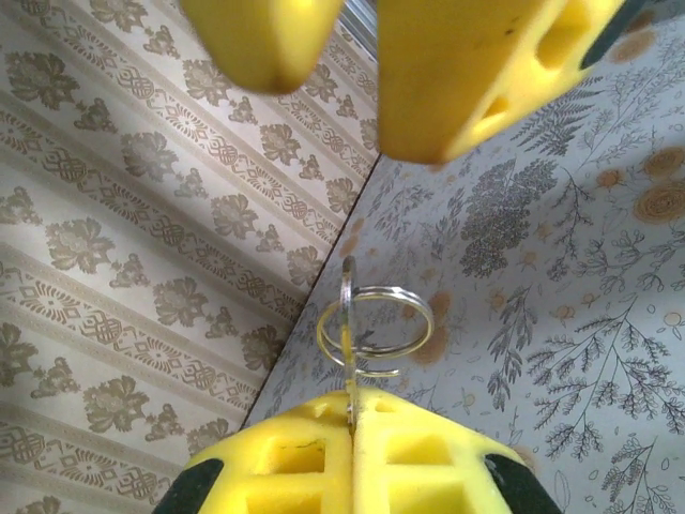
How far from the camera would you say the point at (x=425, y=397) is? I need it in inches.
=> 14.4in
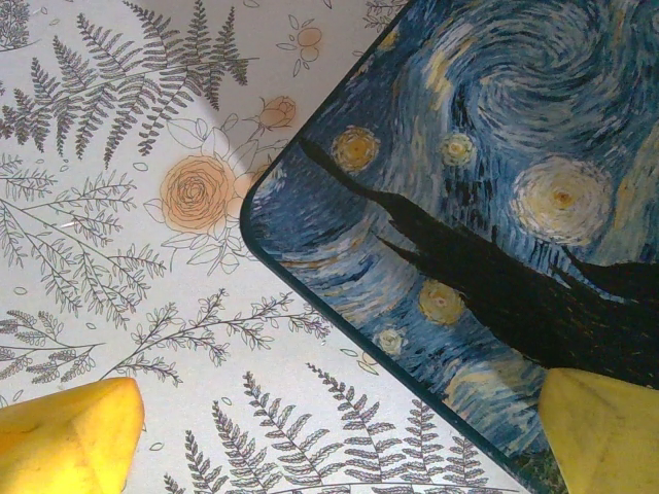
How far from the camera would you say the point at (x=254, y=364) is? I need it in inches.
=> 7.1in
